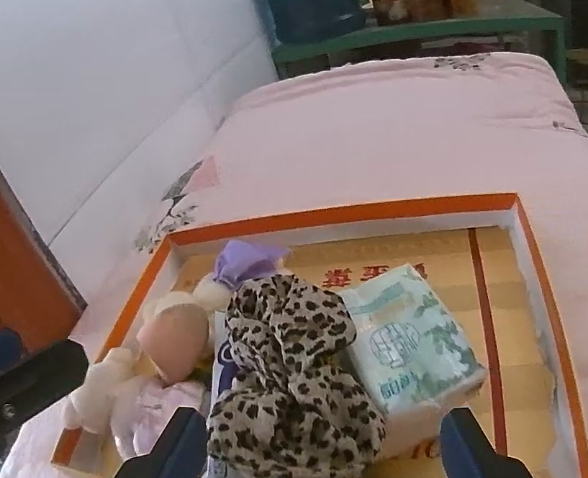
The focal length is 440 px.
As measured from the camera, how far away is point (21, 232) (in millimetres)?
358

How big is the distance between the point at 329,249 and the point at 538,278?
16.5cm

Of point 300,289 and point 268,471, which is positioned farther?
point 300,289

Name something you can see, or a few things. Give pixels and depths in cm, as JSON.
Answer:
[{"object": "leopard-print cloth", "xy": [292, 383], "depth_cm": 17.9}, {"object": "pale green tissue pack", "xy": [414, 347], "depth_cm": 19.5}, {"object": "orange-rimmed shallow box", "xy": [551, 311], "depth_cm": 22.1}]

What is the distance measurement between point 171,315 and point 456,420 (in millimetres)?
186

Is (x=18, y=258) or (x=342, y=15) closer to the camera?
(x=18, y=258)

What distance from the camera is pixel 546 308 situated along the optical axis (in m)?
0.23

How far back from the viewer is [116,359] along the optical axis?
25.0cm

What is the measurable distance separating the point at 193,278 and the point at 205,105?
474 millimetres

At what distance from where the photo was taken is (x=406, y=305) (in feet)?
0.70

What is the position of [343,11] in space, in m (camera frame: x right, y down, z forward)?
(0.126, -0.647, 1.131)

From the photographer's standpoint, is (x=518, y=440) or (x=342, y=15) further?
(x=342, y=15)

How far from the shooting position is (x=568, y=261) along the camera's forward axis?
0.916ft

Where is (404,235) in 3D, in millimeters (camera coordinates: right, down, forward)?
(86, -4, 342)

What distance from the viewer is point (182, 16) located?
2.293 feet

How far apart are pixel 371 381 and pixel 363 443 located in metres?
0.03

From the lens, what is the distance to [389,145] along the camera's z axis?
491 millimetres

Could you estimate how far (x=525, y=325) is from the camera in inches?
9.49
